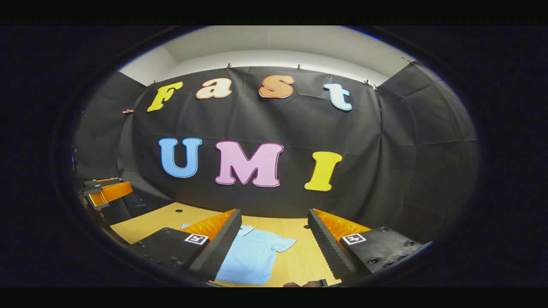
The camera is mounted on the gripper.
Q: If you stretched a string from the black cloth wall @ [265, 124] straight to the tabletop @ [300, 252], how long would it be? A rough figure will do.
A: The distance is about 79 cm.
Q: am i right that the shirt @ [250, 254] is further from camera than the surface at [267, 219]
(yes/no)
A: no
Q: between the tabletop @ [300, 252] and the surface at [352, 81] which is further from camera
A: Farther: the surface at [352, 81]
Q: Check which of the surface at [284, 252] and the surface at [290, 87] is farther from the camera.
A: The surface at [290, 87] is further.
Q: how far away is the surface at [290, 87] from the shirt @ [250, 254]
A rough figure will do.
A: It comes to 102 cm.
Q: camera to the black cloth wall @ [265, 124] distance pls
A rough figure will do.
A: 70 cm.
